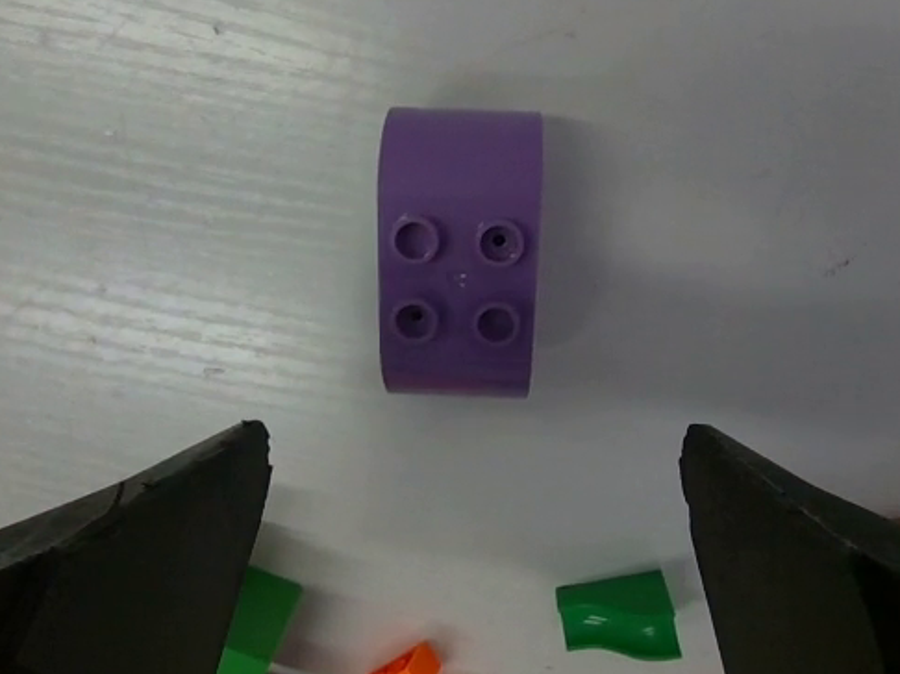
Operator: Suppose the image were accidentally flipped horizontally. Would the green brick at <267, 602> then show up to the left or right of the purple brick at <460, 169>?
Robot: right
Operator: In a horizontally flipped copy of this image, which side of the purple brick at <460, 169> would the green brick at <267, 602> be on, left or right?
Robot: right
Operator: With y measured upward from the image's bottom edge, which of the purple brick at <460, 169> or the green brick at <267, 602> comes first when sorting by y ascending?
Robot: the green brick
